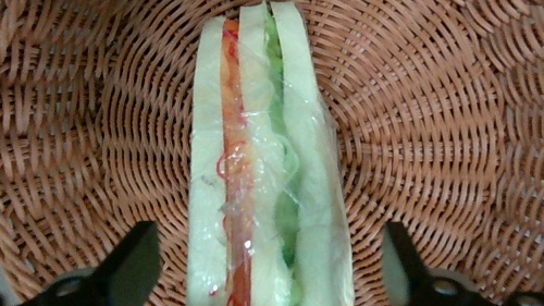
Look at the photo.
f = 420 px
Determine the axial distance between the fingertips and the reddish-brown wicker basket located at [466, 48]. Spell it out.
five centimetres
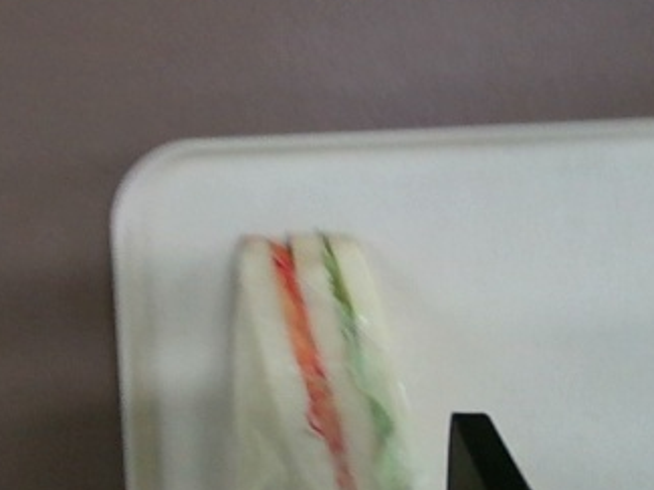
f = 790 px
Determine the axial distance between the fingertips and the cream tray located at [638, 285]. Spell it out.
sixteen centimetres
